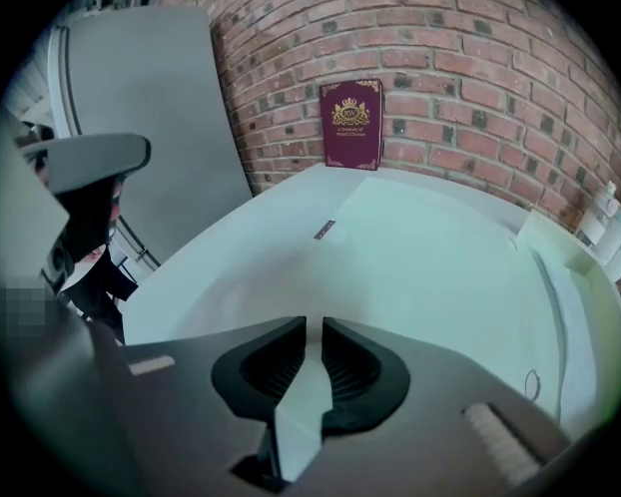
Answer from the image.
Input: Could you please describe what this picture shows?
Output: A gripper with black fingers faces a pale work surface, with a maroon book-like item standing against a red brick wall, a large grey panel to the left and clear bottles at the right edge.
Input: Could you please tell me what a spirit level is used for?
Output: A spirit level is used to check whether a surface is perfectly horizontal or vertical.
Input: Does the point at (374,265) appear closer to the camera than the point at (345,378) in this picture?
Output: No
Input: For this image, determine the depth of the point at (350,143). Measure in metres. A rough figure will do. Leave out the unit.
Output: 0.32
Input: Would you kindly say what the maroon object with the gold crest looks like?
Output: It looks like a hardback book or a book-shaped box.
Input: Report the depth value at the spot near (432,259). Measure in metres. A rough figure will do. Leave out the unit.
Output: 0.14
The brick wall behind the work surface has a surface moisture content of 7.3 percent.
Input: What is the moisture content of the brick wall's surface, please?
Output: The brick wall's surface moisture content is 7.3 percent.
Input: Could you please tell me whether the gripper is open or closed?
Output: The gripper is slightly open, with a narrow gap between its black fingers.
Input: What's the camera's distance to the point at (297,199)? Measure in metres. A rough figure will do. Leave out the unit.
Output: 0.28
